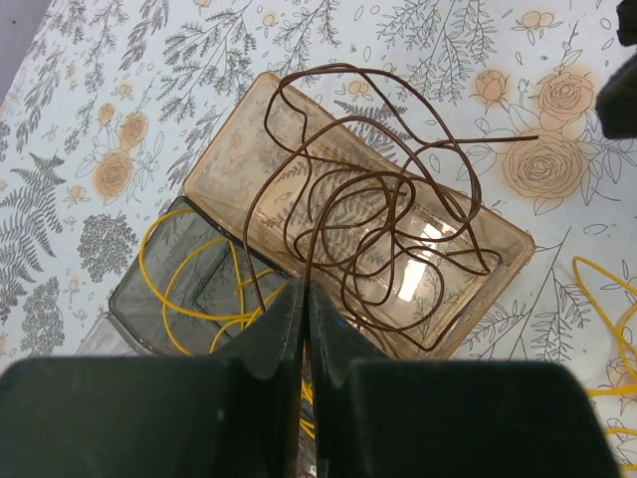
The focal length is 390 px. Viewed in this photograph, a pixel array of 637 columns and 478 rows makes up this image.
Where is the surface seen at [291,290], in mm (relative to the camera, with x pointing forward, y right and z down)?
(127, -6, 15)

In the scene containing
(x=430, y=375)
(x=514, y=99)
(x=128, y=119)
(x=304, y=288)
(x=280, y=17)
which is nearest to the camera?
(x=430, y=375)

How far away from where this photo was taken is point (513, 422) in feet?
0.101

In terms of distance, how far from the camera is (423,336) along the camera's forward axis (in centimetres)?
22.4

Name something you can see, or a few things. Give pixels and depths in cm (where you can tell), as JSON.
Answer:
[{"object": "grey bin", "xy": [134, 299], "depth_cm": 22.5}, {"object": "brown cable", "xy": [369, 230]}, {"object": "amber bin", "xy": [506, 262]}]

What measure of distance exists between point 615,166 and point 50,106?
0.446 m

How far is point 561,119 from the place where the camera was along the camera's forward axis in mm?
215

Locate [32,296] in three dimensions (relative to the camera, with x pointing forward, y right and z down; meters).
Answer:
(0.338, -0.244, 0.047)

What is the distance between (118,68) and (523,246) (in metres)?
0.349

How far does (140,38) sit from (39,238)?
0.649ft

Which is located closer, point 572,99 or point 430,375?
point 430,375

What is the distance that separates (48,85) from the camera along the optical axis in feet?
1.210

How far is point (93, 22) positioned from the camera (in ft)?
1.177

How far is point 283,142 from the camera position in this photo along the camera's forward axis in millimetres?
272

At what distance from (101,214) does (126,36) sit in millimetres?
160

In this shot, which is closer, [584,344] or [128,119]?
[584,344]

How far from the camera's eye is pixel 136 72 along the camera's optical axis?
33.1cm

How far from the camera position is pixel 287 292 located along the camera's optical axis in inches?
4.95
